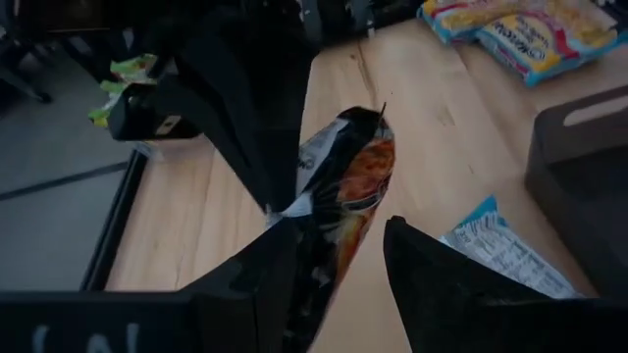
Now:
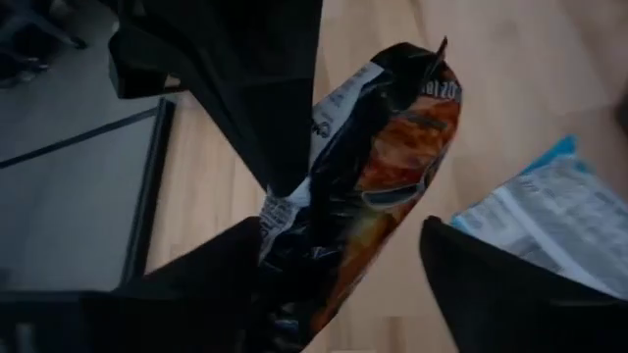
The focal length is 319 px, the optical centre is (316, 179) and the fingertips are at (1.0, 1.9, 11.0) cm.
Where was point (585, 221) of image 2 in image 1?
[508, 266]
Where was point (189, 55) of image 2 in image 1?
[215, 106]
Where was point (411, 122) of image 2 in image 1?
[369, 153]
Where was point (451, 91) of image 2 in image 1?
[388, 134]
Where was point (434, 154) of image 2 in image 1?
[384, 174]
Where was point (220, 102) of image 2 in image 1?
[234, 142]
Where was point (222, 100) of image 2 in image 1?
[237, 140]
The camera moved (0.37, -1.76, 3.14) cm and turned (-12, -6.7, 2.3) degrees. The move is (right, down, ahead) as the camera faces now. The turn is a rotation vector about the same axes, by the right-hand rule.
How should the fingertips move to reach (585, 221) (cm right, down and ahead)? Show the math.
In image 1: (508, 266)
Lens distortion: small
Without the rotation = (508, 266) rotated by (12, 6.7, -2.3) degrees = (558, 192)
Parallax in y = 192 − 221 = -29 px
Pixels from centre = 192 − 179 = 13 px
Depth = (focal length × move down − pixels from centre × move ahead) ÷ parallax = (319 × (-1.76) − 13 × 3.14) ÷ (-29) = (-561.44 − 40.82) ÷ (-29) = -602.26 ÷ (-29) = 20.8 cm
Right of the camera ≈ 17.8 cm
Down from the camera ≈ 2.8 cm
Offset = (right, down, depth) − fingertips = (17.8, 2.8, 20.8) − (1.0, 1.9, 11.0) = (16.8, 0.9, 9.8) cm
Between the fingers? no
